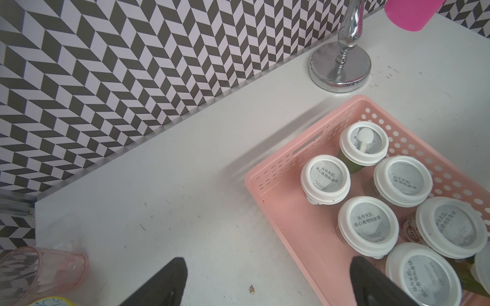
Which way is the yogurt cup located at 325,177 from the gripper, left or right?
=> I'm going with right.
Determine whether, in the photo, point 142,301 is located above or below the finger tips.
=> In the photo, point 142,301 is below the finger tips.
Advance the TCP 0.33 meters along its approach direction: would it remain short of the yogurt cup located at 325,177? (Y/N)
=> N
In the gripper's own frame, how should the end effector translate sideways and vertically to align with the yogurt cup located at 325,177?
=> Shift 0.105 meters to the right and 0.051 meters down.
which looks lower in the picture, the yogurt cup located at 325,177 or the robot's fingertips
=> The robot's fingertips are lower in the picture.
